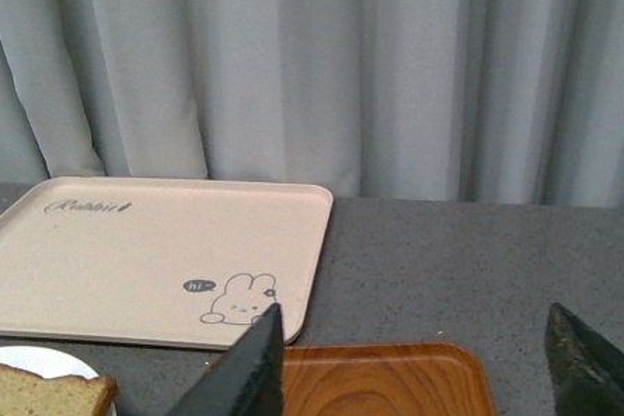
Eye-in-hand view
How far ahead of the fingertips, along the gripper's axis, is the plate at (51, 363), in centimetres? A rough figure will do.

23 cm

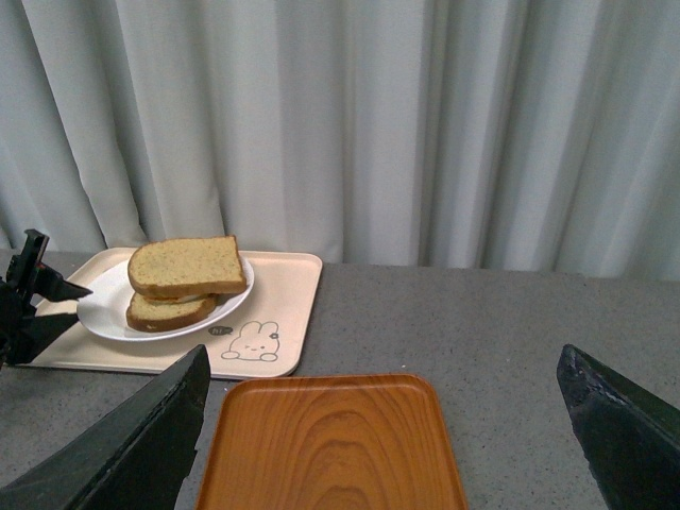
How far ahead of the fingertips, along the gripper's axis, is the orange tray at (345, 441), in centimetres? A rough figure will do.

18 cm

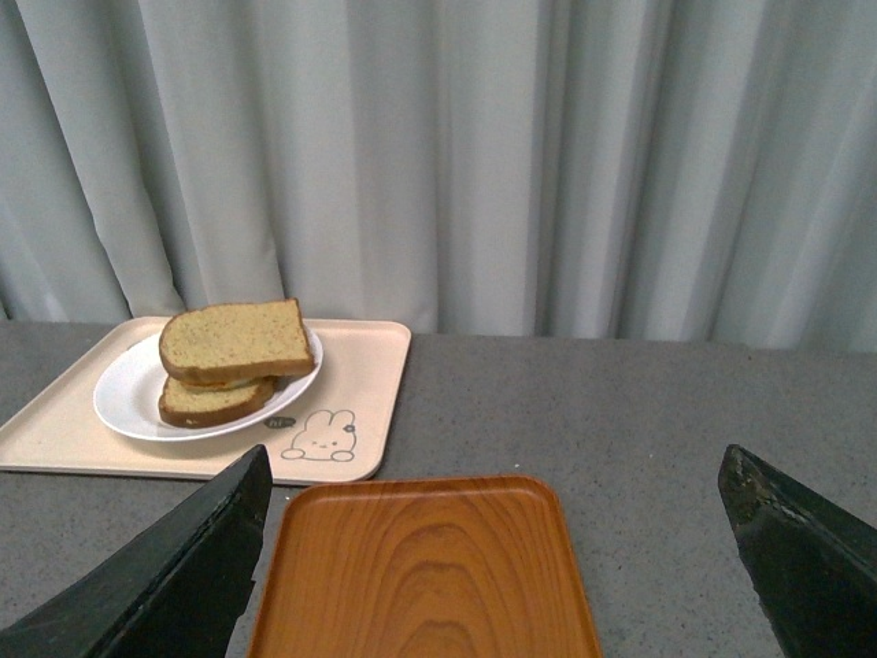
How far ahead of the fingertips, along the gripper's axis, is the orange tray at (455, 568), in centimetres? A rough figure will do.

18 cm

